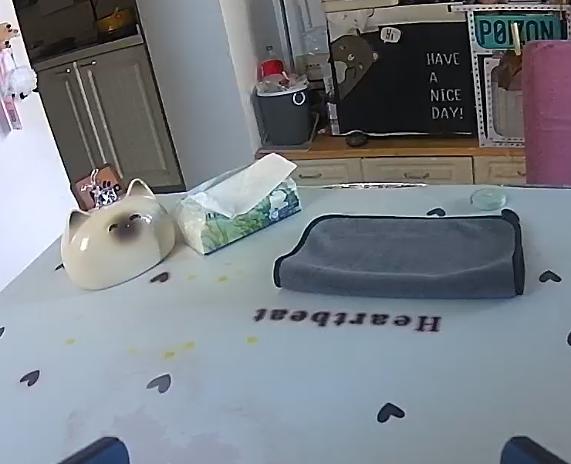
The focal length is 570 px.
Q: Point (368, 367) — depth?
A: 56 cm
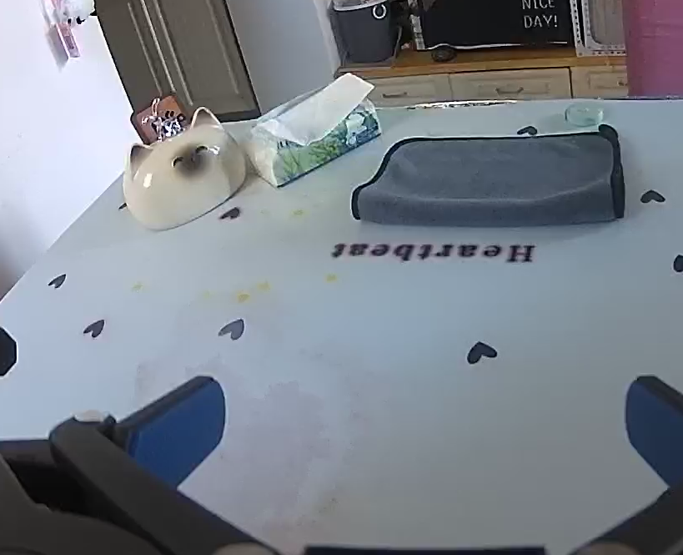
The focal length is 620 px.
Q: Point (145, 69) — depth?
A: 291 cm
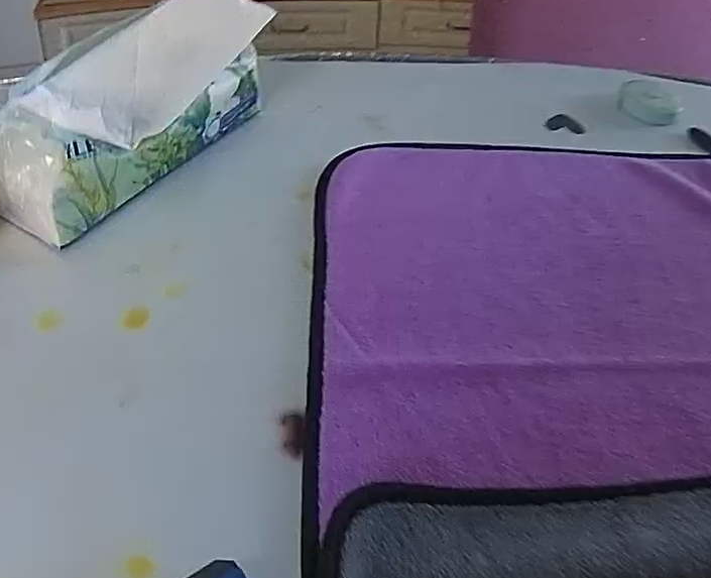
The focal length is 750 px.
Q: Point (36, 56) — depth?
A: 202 cm
